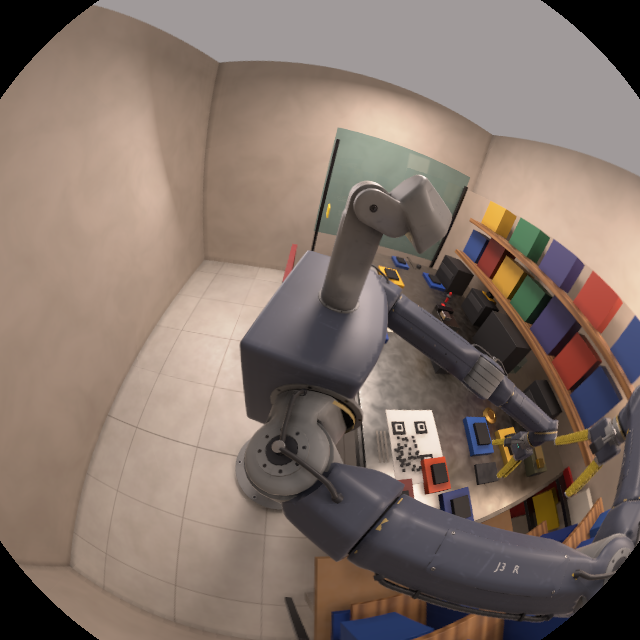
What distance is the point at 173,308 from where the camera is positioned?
2089mm

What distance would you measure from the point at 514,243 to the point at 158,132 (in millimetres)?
2755

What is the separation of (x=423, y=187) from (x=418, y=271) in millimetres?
1801

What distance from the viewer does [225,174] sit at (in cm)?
212.4

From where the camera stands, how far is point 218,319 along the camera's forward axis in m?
2.127

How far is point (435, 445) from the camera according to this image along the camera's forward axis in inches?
28.63

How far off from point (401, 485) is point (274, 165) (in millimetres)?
2697

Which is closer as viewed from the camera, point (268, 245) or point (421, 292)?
point (421, 292)

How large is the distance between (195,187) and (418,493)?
3003 mm

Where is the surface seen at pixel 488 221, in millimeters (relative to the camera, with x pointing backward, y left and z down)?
(-1451, -1377, -805)

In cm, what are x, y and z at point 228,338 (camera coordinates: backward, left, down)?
(-198.8, 82.0, 16.6)

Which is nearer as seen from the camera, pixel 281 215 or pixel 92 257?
pixel 92 257

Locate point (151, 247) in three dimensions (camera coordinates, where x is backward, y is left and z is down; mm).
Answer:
(-1568, 1432, -616)

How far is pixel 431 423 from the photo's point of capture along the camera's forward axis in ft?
2.625

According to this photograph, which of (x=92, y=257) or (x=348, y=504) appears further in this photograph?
(x=92, y=257)

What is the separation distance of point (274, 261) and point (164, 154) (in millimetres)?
1865

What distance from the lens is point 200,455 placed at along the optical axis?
3.957 feet

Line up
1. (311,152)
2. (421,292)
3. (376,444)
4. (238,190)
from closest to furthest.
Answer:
(376,444) < (421,292) < (311,152) < (238,190)

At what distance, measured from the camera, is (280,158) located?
2.046 m

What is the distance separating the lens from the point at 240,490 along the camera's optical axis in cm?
111.2

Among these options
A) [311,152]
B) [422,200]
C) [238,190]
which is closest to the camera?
[422,200]

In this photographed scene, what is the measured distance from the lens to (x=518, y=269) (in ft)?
3.788

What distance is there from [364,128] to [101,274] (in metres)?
2.622
